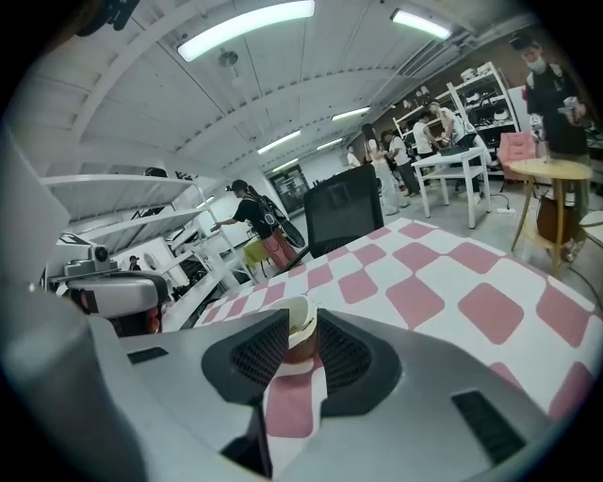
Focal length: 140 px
Next: the surface at 417,321 or the surface at 402,152, which is closer to the camera? -> The surface at 417,321
Estimate the extra distance from the camera to the surface at 187,249 compared with the surface at 395,297. (Unit: cm) No need to be exact. Don't use digits. -> One hundred four centimetres
Is the distance from the camera to the surface at 421,309 smaller than the distance from the camera to the surface at 379,297? Return a boolean. -> True
What distance separates the surface at 237,249 from the camera? (Unit: cm) No need to be exact. Don't use digits. -> Five hundred eight centimetres
